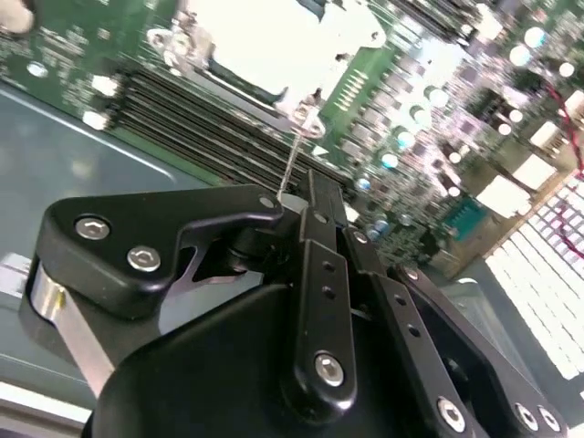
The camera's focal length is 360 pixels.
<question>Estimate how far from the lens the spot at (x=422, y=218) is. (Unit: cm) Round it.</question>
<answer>roughly 23 centimeters</answer>
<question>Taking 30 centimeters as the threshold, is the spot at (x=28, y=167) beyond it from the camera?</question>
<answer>no</answer>
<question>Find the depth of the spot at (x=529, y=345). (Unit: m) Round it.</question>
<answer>roughly 0.16 meters</answer>
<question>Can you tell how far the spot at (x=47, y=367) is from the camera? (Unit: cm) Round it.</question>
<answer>roughly 10 centimeters</answer>
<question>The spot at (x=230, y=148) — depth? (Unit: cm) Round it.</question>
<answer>roughly 21 centimeters</answer>
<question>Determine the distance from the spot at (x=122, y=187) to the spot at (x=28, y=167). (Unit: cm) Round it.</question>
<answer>roughly 4 centimeters</answer>
